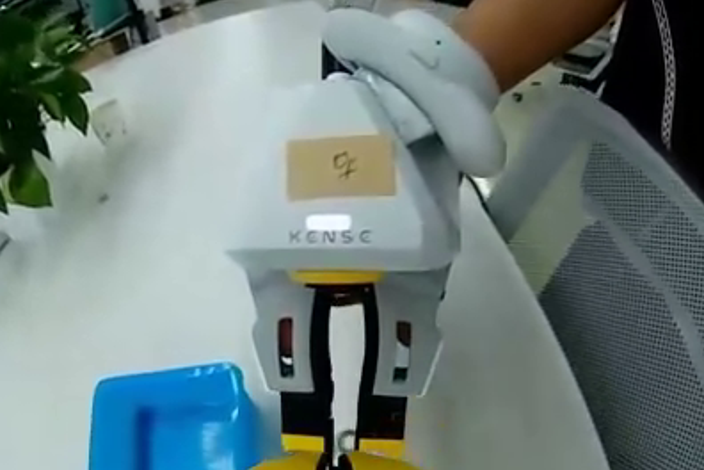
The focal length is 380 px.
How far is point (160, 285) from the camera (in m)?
0.36
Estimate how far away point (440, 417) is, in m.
0.25
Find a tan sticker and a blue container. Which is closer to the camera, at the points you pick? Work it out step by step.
Tan sticker: pixel (342, 166), depth ≈ 8.4 cm
Blue container: pixel (175, 433), depth ≈ 26.2 cm
Comparison: 8.4 < 26.2
Answer: tan sticker
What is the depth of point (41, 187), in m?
0.36
